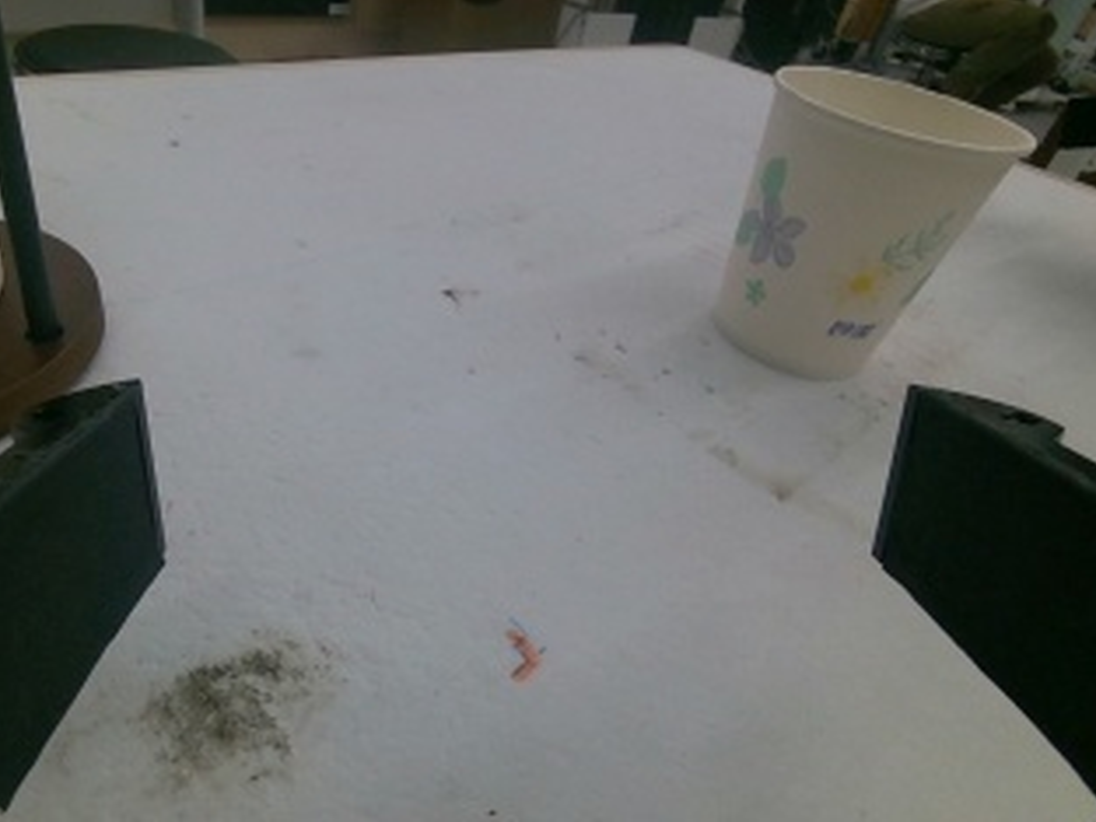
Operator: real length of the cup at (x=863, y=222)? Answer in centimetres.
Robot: 9.6 cm
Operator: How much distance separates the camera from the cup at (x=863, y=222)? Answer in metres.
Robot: 0.208 m
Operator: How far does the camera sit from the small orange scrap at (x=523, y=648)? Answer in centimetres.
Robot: 14.5 cm
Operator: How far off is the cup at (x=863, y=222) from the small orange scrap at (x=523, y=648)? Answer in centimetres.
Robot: 15.3 cm
